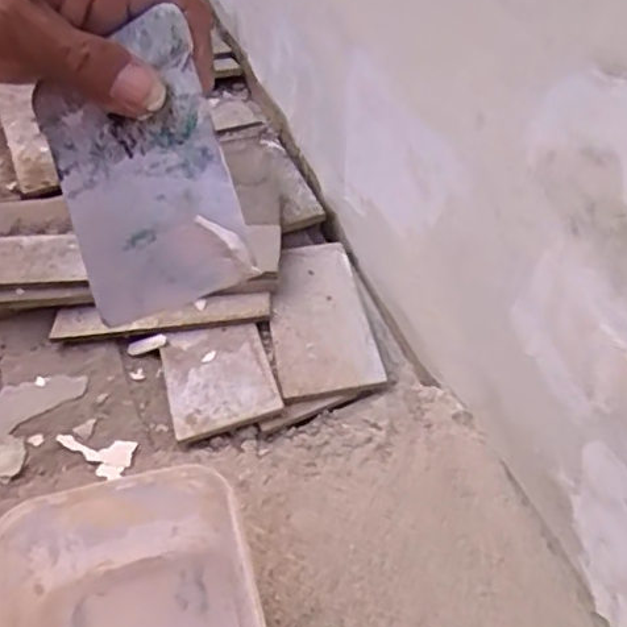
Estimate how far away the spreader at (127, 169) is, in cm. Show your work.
Edges: (119, 28), (204, 298)
Physical size ≈ 11.0 cm
Size in the image = √((204 − 119)² + (298 − 28)²) = 283 px
Focal length ≈ 740 px
Depth = focal length × physical size ÷ size in the image = 740 × 11.0 ÷ 283 = 28.8 cm
